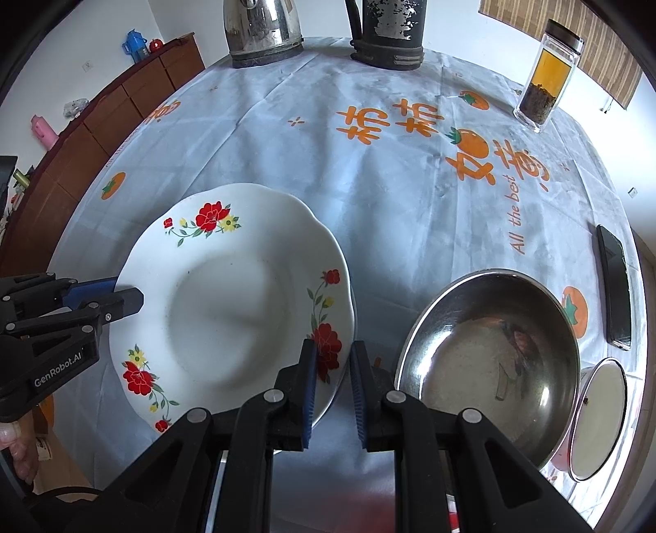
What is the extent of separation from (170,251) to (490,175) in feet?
1.026

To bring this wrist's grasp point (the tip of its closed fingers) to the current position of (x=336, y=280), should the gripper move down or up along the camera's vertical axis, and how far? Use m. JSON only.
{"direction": "up", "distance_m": 0.038}

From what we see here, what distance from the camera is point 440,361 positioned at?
0.436ft

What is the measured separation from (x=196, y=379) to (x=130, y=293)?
7.9 centimetres

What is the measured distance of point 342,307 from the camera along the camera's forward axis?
128 mm

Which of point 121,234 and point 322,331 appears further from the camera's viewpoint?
point 121,234

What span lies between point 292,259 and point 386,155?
156 millimetres

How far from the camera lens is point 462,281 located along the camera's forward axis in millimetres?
115

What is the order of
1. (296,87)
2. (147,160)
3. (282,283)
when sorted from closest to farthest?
1. (282,283)
2. (147,160)
3. (296,87)

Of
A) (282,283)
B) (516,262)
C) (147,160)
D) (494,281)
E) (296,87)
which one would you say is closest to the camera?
(494,281)

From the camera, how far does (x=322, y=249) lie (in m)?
0.141

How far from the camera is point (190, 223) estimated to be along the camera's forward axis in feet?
0.531

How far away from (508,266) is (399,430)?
0.186m

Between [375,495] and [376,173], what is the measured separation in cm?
26.6

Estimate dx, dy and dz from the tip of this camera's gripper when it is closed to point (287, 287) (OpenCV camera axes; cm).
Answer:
(-2.8, -3.3, 2.7)

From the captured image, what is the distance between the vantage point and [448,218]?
0.198 metres

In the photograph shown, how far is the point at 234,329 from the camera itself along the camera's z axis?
156 millimetres

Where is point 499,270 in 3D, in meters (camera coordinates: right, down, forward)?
(0.092, -0.006, 0.115)

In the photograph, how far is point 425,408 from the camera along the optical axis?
0.068m

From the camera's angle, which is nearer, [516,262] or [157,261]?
[157,261]

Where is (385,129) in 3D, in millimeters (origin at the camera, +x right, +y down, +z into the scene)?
(61, -172, 241)

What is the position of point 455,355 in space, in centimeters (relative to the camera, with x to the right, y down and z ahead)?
(7.5, 4.4, 13.4)

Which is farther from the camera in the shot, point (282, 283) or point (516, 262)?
point (516, 262)

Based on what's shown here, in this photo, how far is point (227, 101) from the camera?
11.60 inches

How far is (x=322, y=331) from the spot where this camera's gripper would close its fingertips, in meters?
0.012

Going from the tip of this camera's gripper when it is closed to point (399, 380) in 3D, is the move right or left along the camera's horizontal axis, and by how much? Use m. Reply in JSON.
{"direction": "right", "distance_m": 0.029}

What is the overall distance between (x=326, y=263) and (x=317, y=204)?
8.8 centimetres
